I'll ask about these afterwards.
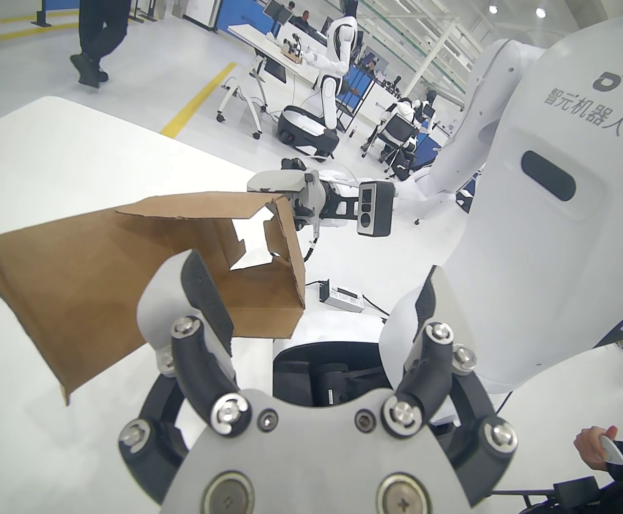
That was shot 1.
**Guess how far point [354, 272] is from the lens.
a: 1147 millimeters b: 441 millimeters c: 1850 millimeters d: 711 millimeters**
c

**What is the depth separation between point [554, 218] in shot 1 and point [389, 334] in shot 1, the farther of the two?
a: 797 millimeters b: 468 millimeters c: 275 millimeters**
c

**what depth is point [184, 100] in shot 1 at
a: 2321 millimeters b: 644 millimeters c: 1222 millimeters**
a

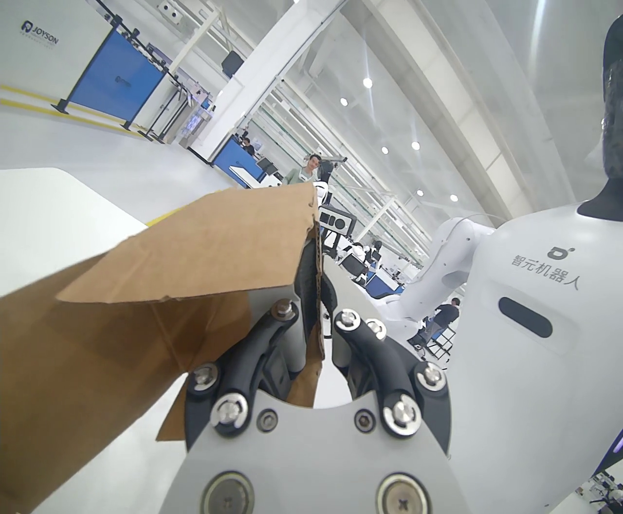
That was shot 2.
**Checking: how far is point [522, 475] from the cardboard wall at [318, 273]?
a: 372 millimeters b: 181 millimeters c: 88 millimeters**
a

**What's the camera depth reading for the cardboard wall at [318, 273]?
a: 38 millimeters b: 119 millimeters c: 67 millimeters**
b

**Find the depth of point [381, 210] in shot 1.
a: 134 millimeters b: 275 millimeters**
b

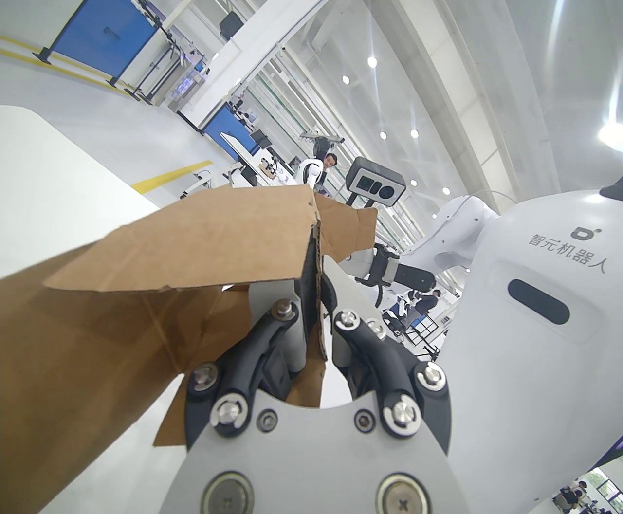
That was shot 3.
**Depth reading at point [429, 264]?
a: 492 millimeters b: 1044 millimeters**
a

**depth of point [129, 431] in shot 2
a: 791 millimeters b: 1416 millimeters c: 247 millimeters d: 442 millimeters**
c

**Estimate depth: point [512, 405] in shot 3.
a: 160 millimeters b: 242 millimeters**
b

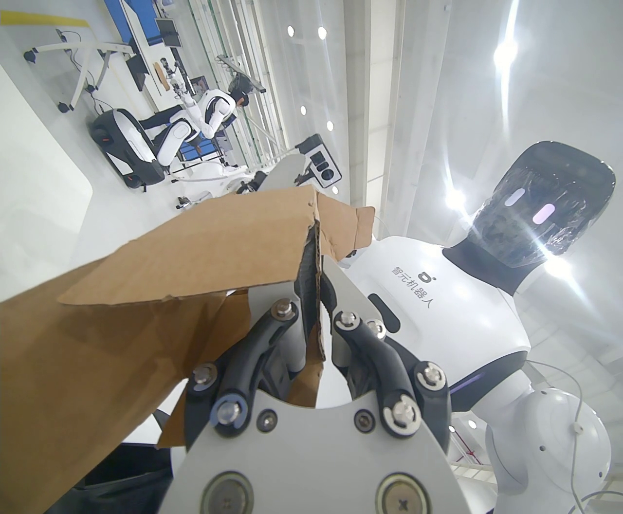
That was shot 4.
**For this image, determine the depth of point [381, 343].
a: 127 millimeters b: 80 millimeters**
b

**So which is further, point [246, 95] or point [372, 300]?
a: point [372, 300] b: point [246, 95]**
b

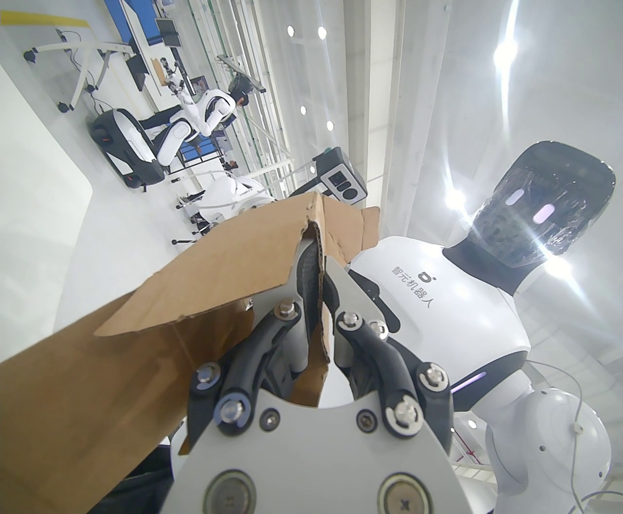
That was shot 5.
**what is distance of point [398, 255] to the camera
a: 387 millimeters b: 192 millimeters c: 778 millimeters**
a

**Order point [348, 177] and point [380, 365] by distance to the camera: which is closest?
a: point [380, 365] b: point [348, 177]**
a

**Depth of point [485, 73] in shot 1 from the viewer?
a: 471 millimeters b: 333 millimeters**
b

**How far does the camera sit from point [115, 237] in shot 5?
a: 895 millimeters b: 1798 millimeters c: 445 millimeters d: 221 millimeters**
b

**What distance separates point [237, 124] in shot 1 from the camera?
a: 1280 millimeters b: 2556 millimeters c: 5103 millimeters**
b

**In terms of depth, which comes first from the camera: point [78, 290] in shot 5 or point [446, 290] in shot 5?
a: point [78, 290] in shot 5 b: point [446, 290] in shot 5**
b

